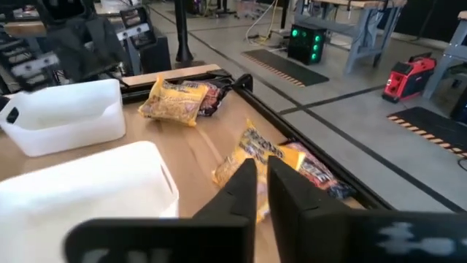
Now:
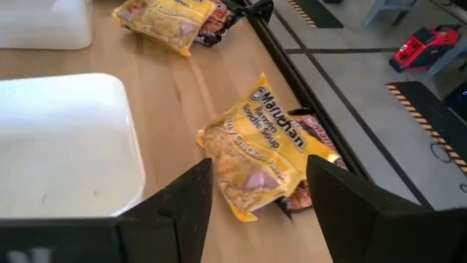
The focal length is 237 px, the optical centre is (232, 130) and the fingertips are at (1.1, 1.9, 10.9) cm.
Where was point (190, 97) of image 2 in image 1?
[201, 152]
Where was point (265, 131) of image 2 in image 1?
[256, 155]
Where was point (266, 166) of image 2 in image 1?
[262, 178]
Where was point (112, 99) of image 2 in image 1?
[149, 157]
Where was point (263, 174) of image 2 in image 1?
[261, 184]
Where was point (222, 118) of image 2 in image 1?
[225, 157]
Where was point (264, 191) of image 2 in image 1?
[262, 196]
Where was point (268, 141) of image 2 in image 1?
[260, 161]
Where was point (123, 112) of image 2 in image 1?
[158, 164]
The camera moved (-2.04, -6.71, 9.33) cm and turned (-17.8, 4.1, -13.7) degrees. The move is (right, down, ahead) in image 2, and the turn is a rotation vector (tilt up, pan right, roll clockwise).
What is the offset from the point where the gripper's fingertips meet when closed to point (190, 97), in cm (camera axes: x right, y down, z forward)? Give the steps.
Match in image 1: (201, 152)
Lens distortion: small
Corrected for the turn = (201, 152) rotated by (17.8, -4.1, 13.7) degrees = (187, 67)
Parallax in y = 67 - 97 = -30 px
Pixels from centre = 67 - 130 = -63 px
Depth = (focal length × move down - pixels from centre × move ahead) / parallax = (237 × (-6.71) - (-63) × 9.33) / (-30) = (-1590.27 - (-587.79)) / (-30) = -1002.48 / (-30) = 33.4 cm
Right of the camera = (x - centre x) × depth / focal length = (190 - 232) × 33.4 / 237 = -5.9 cm
Down from the camera = (y - centre y) × depth / focal length = (97 - 130) × 33.4 / 237 = -4.7 cm
Offset = (right, down, depth) - fingertips = (-5.9, -4.7, 33.4) - (1.1, 1.9, 10.9) = (-7.0, -6.6, 22.5) cm
Between the fingers? no
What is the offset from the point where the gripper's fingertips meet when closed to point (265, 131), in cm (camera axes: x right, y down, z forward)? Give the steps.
Match in image 1: (256, 155)
Lens distortion: small
Corrected for the turn = (256, 155) rotated by (17.8, -4.1, 13.7) degrees = (241, 84)
Parallax in y = 84 - 131 = -47 px
Pixels from centre = 84 - 130 = -46 px
Depth = (focal length × move down - pixels from centre × move ahead) / parallax = (237 × (-6.71) - (-46) × 9.33) / (-47) = (-1590.27 - (-429.18)) / (-47) = -1161.09 / (-47) = 24.7 cm
Right of the camera = (x - centre x) × depth / focal length = (265 - 232) × 24.7 / 237 = 3.4 cm
Down from the camera = (y - centre y) × depth / focal length = (131 - 130) × 24.7 / 237 = 0.1 cm
Offset = (right, down, depth) - fingertips = (3.4, 0.1, 24.7) - (1.1, 1.9, 10.9) = (2.3, -1.8, 13.8) cm
Between the fingers? no
